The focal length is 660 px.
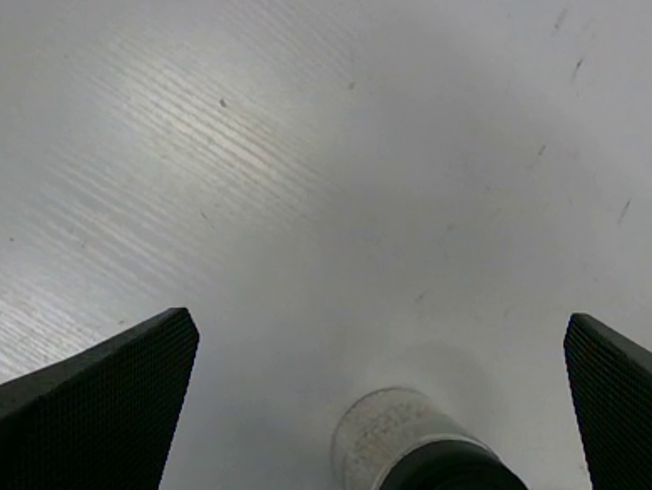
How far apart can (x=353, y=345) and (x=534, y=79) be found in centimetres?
17.5

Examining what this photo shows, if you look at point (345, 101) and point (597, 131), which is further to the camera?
point (597, 131)

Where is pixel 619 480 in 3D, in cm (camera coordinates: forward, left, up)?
(10.7, -5.0, -4.1)

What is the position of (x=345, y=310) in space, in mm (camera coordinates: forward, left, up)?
(338, -10, -33)

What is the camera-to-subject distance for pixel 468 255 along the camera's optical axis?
347 millimetres

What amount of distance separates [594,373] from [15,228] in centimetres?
27.3

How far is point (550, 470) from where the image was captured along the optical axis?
0.359m

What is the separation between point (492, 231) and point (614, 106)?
0.342 ft

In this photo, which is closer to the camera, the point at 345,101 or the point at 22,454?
the point at 22,454

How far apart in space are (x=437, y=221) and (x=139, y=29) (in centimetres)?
17.3

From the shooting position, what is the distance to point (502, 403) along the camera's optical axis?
35.3 centimetres

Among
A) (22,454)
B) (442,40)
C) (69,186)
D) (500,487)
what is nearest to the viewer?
(22,454)

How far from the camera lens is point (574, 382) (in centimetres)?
13.8

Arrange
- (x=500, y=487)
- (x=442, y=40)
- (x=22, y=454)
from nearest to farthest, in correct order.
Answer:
(x=22, y=454) → (x=500, y=487) → (x=442, y=40)

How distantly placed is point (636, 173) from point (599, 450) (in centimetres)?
28.8

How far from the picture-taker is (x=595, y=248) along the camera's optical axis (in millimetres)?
360

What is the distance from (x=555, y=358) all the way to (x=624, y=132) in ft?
0.446

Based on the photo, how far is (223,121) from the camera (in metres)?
0.325

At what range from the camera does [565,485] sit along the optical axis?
1.185ft

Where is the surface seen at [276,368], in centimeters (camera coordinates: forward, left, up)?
(33.3, 2.4, -6.2)

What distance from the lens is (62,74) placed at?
1.030ft

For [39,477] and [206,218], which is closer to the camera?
[39,477]

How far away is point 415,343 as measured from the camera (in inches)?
13.55
